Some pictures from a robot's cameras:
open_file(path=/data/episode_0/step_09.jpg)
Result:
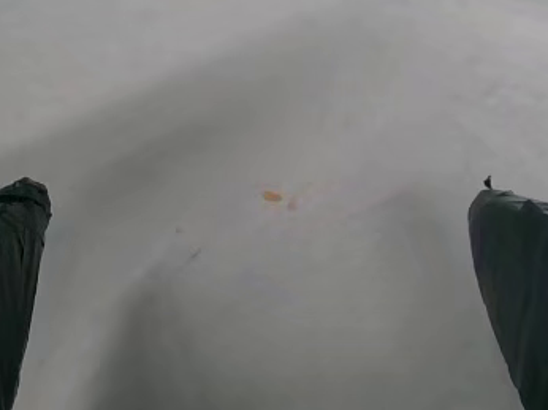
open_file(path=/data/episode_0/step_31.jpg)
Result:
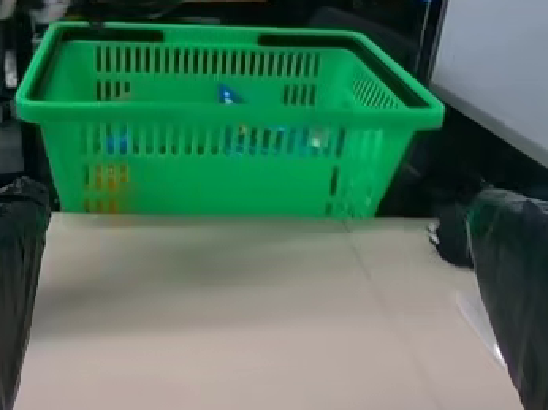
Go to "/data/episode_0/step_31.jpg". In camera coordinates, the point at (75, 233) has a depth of 22.6 in.
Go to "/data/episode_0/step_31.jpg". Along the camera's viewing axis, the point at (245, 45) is 31.5 in out.
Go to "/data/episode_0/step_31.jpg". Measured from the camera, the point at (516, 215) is 3.7 in away.
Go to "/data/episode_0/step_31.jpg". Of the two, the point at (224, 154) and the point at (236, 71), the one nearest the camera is the point at (224, 154).
